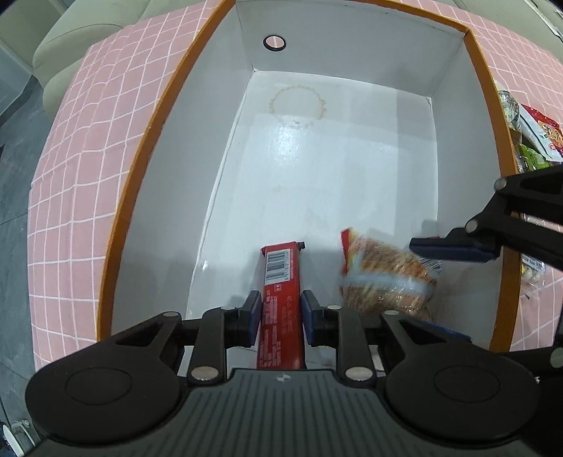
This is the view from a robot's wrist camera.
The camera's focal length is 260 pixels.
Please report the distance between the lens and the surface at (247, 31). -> Roughly 19.3cm from the viewpoint.
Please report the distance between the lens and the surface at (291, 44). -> Roughly 21.0cm from the viewpoint.
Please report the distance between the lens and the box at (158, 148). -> Roughly 13.4cm from the viewpoint.
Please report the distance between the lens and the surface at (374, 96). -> Roughly 23.6cm from the viewpoint.
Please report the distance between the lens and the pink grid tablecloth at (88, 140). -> Roughly 26.1cm from the viewpoint.
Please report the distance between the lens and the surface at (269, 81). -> Roughly 24.9cm from the viewpoint.
